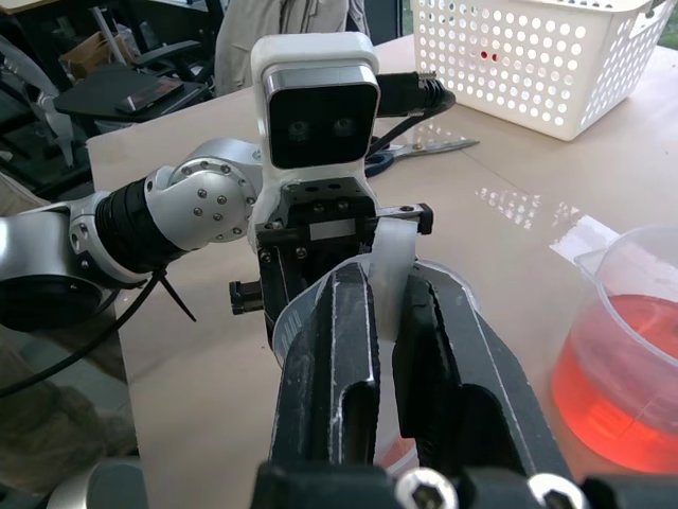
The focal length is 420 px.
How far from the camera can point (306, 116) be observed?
0.149m

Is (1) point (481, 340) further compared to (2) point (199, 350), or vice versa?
(2) point (199, 350)

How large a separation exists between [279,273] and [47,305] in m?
0.167

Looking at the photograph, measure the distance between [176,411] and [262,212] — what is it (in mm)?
164

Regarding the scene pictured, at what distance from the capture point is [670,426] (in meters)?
0.180

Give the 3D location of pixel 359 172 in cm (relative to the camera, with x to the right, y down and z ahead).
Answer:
(1.2, -3.6, 18.2)

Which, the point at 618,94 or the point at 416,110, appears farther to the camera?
the point at 618,94

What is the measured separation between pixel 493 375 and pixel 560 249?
11.42 inches

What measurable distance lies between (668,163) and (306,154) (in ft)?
1.160

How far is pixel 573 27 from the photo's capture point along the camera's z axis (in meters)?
0.353

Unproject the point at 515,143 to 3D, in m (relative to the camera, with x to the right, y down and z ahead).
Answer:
(0.181, -0.109, 0.410)

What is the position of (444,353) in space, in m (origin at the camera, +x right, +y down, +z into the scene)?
(0.018, 0.016, 0.066)

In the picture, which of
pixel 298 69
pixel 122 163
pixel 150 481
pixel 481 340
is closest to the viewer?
pixel 481 340

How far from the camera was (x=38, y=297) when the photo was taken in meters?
0.236

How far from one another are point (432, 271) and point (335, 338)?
1.29 inches

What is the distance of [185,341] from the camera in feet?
1.015

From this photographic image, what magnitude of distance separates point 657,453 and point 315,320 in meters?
0.216

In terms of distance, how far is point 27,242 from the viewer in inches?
9.43

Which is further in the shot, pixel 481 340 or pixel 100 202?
pixel 100 202

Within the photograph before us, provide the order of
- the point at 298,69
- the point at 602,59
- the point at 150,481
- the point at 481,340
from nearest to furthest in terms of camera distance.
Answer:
the point at 481,340 → the point at 298,69 → the point at 150,481 → the point at 602,59

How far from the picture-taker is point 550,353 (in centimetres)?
25.7

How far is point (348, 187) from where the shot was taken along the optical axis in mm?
175

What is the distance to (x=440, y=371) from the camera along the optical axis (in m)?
0.066
